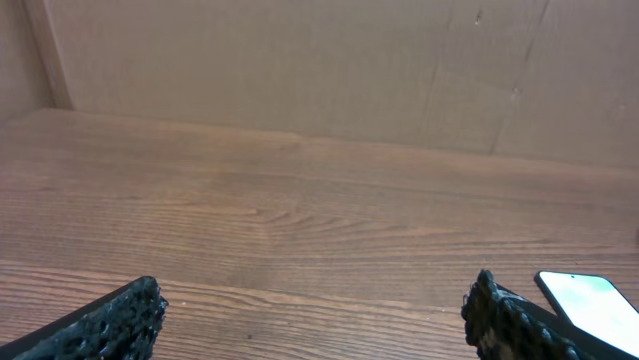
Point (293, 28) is 18 centimeters above the table.
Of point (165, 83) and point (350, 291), point (350, 291) is lower.
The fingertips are 17 centimeters off the table.
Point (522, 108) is 9 centimeters above the table.
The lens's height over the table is 24 centimeters.
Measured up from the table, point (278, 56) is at 14 centimeters.
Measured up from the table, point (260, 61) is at 13 centimeters.
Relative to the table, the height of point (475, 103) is 9 centimeters.
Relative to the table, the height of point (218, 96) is 6 centimeters.
